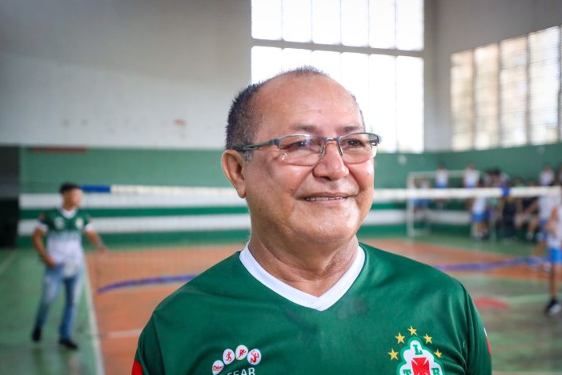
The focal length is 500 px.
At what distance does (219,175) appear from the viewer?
12400mm

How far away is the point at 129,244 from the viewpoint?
12.2 metres

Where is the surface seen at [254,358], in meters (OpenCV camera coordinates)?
(-0.06, 0.38, 1.09)

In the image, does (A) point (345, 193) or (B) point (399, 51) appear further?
(B) point (399, 51)

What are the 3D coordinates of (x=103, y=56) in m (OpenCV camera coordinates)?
(-0.94, -0.70, 2.66)

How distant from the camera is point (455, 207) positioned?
47.0ft

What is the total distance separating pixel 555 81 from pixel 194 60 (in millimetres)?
1834

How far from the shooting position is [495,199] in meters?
10.5

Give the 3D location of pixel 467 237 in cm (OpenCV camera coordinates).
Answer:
(517, 139, 1363)

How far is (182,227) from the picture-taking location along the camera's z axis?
12890 millimetres

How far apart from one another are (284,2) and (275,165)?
0.49 m

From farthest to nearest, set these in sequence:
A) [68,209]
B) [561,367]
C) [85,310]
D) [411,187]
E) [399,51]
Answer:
[411,187] → [85,310] → [68,209] → [561,367] → [399,51]

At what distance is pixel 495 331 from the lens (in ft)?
16.6

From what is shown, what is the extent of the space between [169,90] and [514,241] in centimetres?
1037

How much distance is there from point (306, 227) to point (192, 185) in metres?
12.3

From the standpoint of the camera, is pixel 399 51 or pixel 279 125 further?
pixel 399 51

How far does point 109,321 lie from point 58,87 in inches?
109

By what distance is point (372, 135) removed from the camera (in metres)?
1.13

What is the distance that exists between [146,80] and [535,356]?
4.07m

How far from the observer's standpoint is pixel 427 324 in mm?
1172

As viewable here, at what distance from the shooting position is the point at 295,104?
1.10m

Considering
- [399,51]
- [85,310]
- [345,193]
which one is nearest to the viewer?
[345,193]

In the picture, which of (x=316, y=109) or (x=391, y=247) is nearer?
(x=316, y=109)
